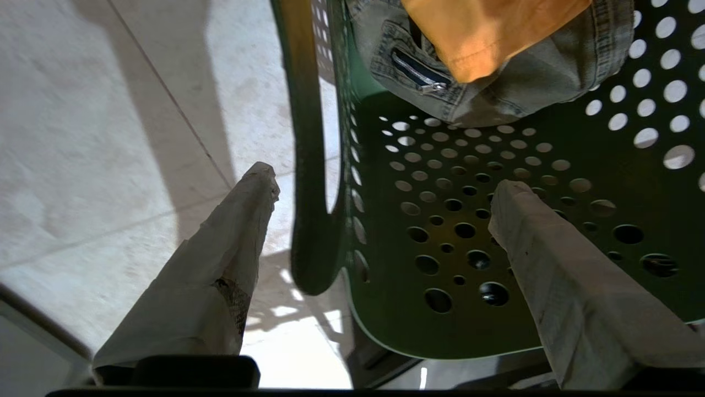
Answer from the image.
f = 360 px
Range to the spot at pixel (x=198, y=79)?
411 millimetres.
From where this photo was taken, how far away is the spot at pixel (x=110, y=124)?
419 millimetres.
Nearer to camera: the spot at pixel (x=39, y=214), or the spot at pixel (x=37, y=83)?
The spot at pixel (x=37, y=83).
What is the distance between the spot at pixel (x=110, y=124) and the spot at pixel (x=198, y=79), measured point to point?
121 millimetres.
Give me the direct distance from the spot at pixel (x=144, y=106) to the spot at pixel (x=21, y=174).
181 millimetres.
